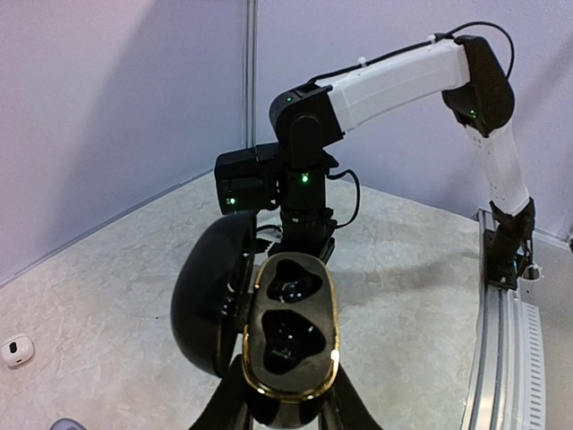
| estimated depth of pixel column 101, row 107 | 52.2 cm |
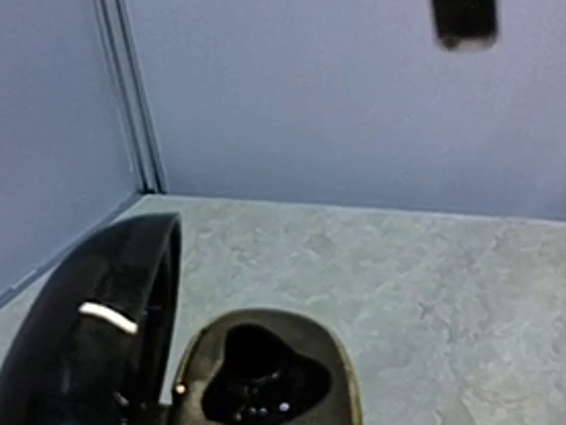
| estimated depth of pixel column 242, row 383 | 8.8 cm |
